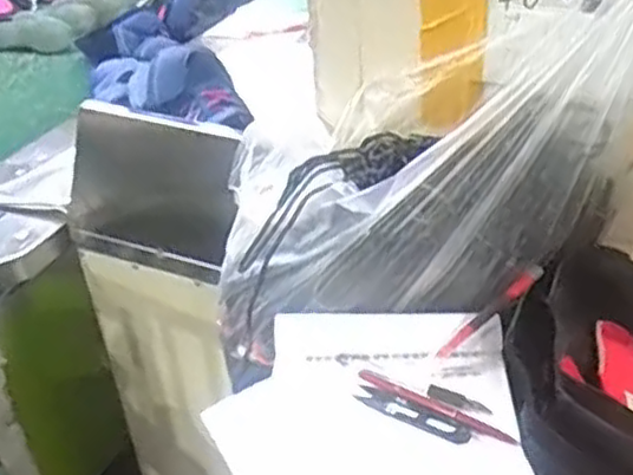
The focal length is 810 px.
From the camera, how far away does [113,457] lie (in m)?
1.714

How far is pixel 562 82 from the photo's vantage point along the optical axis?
1.910 ft

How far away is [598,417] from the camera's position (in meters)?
0.621

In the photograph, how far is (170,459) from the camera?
1397 mm

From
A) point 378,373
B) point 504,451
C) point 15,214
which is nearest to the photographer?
point 504,451

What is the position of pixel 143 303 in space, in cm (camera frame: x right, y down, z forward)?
(-24.6, 9.3, 116.6)

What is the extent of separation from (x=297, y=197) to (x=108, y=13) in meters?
1.317

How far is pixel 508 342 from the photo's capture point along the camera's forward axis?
2.144 feet

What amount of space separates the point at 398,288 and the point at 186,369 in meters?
0.625

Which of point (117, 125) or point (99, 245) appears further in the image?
point (99, 245)

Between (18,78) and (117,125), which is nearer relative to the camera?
(117,125)

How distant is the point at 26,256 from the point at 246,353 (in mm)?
515

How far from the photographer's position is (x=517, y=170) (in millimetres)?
617

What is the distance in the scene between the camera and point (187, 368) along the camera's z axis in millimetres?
1232

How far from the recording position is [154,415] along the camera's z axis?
4.356 feet

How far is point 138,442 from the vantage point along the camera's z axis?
1.393m

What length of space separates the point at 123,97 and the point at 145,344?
1.213 feet

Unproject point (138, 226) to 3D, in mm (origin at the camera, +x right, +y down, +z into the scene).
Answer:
(-293, -18, 1350)

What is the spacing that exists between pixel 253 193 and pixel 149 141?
1.538 ft

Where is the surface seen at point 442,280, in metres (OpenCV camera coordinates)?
(0.106, 0.036, 0.684)

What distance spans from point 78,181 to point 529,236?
69.3cm

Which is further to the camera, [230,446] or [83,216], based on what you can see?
[83,216]

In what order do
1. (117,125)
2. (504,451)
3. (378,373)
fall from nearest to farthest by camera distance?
(504,451)
(378,373)
(117,125)
